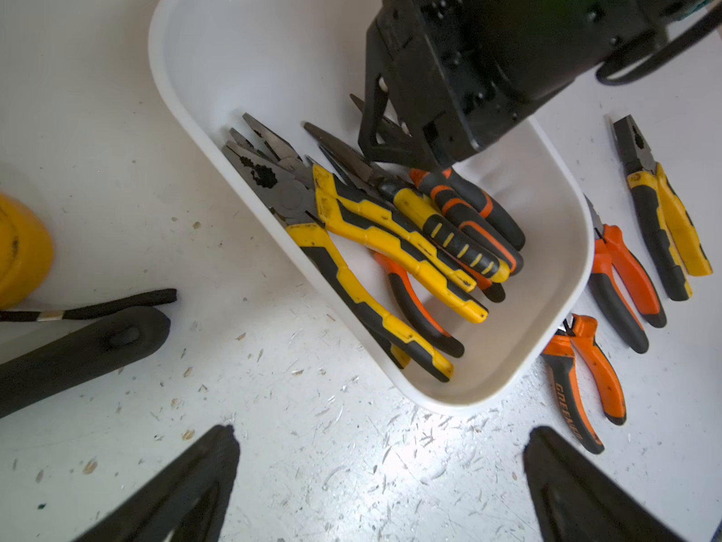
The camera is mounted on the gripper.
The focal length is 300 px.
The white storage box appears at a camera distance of 20.1cm.
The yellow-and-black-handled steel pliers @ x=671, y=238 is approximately 4.3cm in width.
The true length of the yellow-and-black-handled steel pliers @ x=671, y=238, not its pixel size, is 16.2cm.
